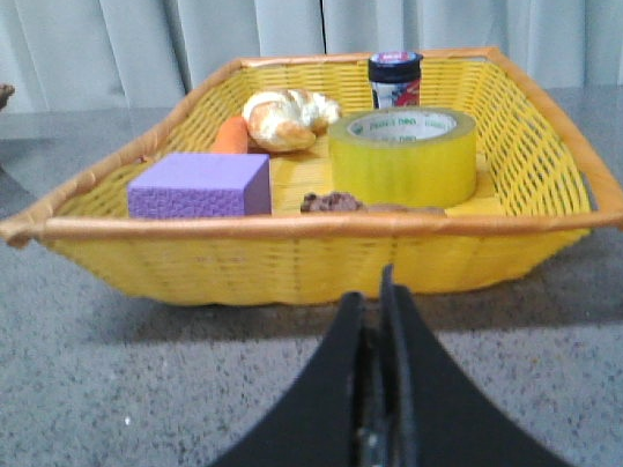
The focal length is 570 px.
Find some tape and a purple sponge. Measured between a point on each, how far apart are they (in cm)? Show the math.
Tape: pixel (409, 156), depth ≈ 37.6 cm
Purple sponge: pixel (188, 184), depth ≈ 29.1 cm
Difference across the image ≈ 12.1 cm
Depth difference = 37.6 - 29.1 = 8.5 cm
Distance = √(difference across the image² + depth difference²) = √(12.1² + 8.5²) = 14.8 cm
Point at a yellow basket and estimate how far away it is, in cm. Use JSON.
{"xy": [525, 219], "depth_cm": 25.1}
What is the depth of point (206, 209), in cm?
28.8
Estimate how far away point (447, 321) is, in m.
0.289
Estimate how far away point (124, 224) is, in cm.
25.4
